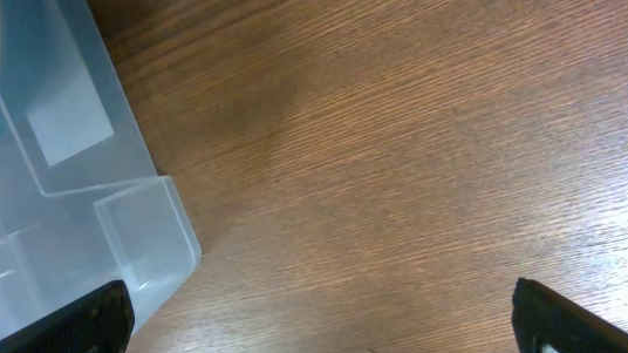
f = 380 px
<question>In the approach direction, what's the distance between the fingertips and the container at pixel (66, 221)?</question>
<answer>18.3 cm.</answer>
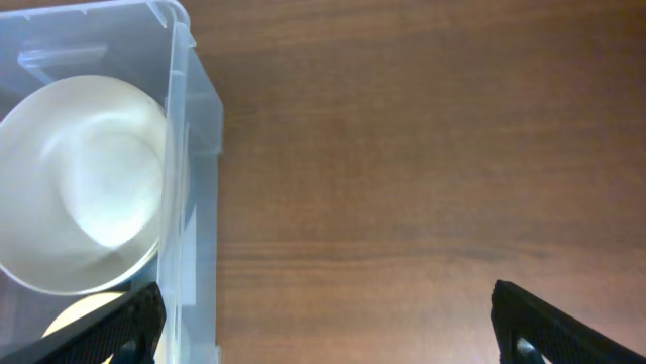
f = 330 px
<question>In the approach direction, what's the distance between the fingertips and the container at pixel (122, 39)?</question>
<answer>25.8 cm.</answer>
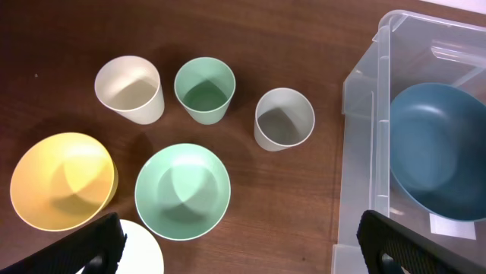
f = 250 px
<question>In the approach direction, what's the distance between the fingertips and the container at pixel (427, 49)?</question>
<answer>29.1 cm.</answer>
